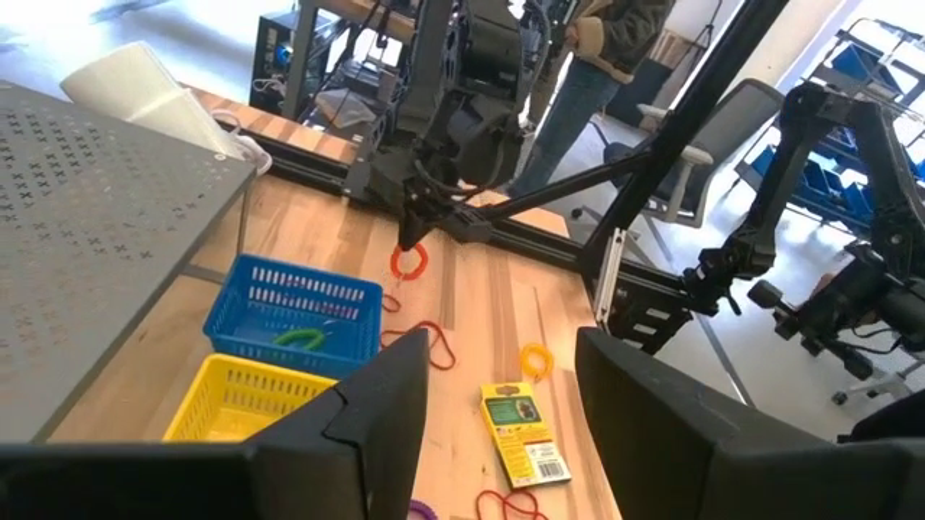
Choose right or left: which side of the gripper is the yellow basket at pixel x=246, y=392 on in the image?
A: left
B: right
A: left
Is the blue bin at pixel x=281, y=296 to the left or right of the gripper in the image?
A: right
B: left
B: left
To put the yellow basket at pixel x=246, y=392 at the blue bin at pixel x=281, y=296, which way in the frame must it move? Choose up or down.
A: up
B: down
A: up
